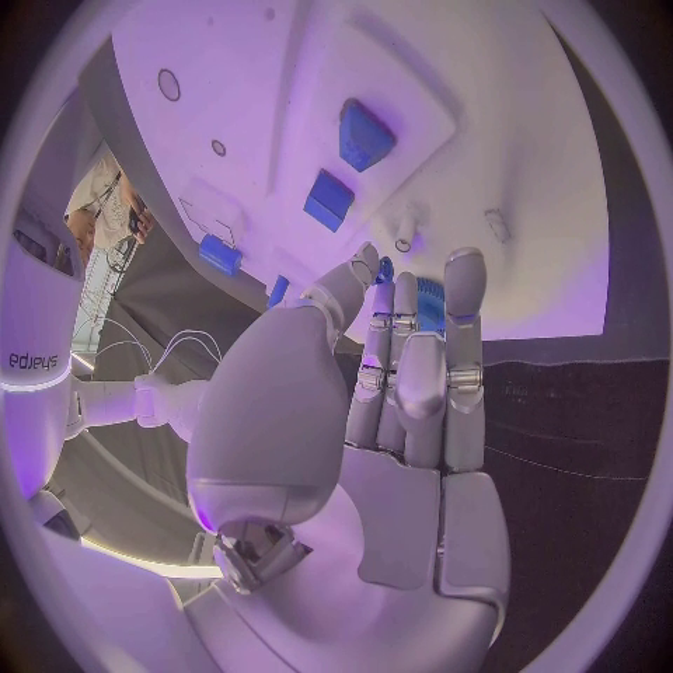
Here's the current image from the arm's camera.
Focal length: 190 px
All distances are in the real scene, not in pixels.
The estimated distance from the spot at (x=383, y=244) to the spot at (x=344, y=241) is 2.8 cm.
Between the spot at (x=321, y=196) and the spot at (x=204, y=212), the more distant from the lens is the spot at (x=204, y=212).
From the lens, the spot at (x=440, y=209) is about 8.3 cm away.
